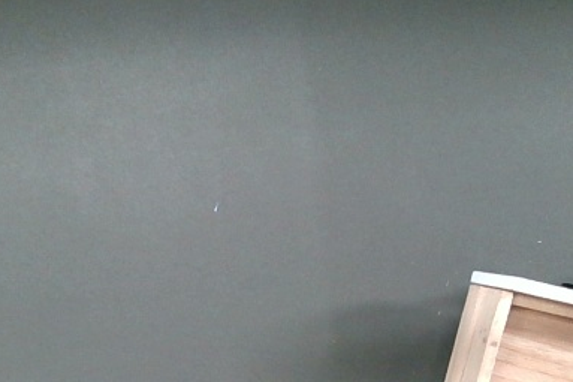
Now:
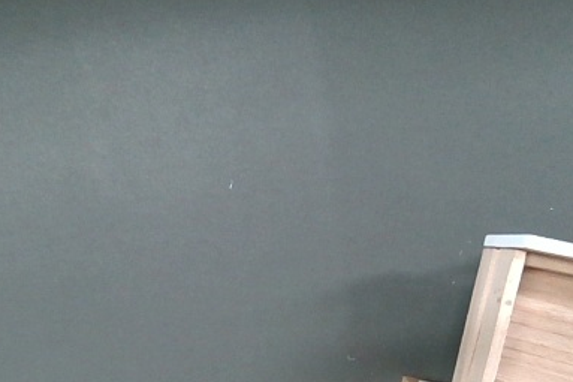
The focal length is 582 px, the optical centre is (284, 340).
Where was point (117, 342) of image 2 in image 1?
[95, 364]
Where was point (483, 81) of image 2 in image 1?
[474, 112]
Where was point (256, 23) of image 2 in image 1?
[246, 45]
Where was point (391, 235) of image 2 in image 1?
[377, 264]
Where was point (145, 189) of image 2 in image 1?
[128, 209]
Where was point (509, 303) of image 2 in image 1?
[495, 344]
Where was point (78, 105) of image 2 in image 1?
[61, 122]
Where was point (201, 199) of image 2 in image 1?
[185, 222]
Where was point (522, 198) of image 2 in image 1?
[510, 230]
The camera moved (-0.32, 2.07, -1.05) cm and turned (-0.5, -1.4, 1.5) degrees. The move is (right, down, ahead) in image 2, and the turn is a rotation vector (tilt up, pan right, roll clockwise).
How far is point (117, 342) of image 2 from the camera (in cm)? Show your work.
Same point in image 1: (95, 364)
Lens distortion: small
With the camera's turn undone = (95, 364) rotated by (0.5, 1.4, -1.5) degrees = (111, 363)
Disparity in y = 363 − 342 = 21 px
Pixels from centre = 363 − 340 = 23 px
Depth = (focal length × move down − pixels from centre × move ahead) / disparity = (582 × 2.07 − 23 × (-1.05)) / 21 = (1204.74 − (-24.15)) / 21 = 1228.89 / 21 = 58.5 cm
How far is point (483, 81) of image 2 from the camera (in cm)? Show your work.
Same point in image 1: (474, 112)
Lens distortion: small
With the camera's turn undone = (474, 112) rotated by (0.5, 1.4, -1.5) degrees = (484, 99)
Disparity in y = 99 − 81 = 18 px
Pixels from centre = 99 − 340 = -241 px
Depth = (focal length × move down − pixels from centre × move ahead) / disparity = (582 × 2.07 − (-241) × (-1.05)) / 18 = (1204.74 − 253.05) / 18 = 951.69 / 18 = 52.9 cm
